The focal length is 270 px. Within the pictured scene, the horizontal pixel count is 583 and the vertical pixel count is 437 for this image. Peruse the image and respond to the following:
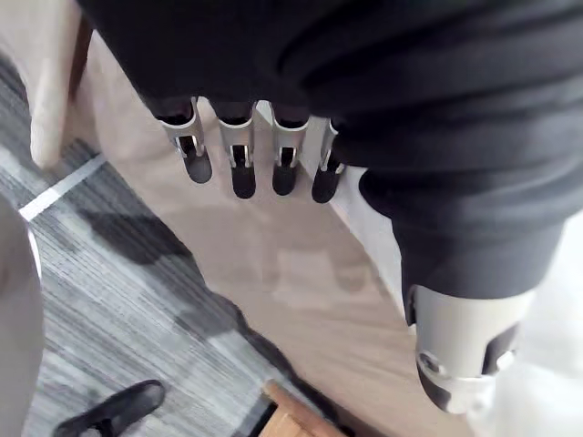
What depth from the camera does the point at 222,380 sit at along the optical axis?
2.236 feet

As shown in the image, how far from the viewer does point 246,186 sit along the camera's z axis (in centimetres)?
17.5

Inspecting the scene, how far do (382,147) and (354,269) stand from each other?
7.16 inches

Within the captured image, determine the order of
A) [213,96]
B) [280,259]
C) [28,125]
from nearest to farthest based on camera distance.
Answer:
[213,96]
[280,259]
[28,125]

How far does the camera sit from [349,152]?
6.6 cm

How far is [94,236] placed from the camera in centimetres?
53.5

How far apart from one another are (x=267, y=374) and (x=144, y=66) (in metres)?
0.80

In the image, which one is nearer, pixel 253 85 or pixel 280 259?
pixel 253 85

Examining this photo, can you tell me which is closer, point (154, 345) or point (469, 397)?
point (469, 397)

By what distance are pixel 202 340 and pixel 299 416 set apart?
324 millimetres

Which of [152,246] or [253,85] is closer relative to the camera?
[253,85]

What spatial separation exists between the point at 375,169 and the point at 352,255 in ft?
0.53

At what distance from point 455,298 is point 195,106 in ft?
0.39

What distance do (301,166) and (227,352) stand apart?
0.65m

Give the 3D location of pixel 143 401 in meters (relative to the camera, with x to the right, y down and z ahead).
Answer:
(-0.324, 0.366, 0.575)

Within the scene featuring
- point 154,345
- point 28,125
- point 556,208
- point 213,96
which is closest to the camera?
point 556,208

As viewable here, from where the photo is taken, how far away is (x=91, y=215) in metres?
0.53

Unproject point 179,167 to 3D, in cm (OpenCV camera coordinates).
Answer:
(-10.3, -5.1, 23.9)

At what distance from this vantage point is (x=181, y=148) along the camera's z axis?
14.0cm

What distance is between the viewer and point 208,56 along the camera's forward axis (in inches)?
2.47

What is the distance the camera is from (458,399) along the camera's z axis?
81mm

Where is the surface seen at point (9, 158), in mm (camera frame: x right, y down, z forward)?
(-490, -115, 462)

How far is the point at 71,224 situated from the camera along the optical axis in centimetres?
51.5
